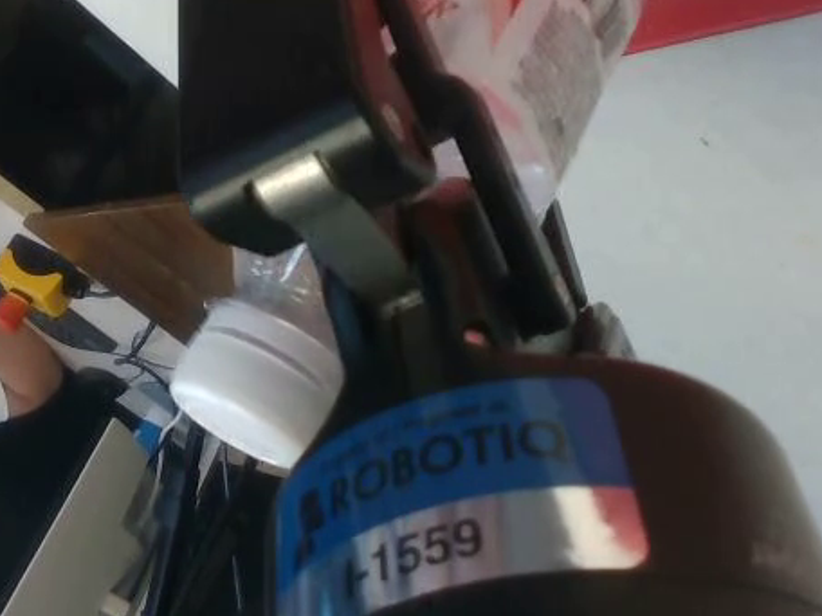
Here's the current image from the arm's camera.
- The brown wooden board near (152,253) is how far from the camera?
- The range from the camera to the brown wooden board near (152,253) is 1.042 m.
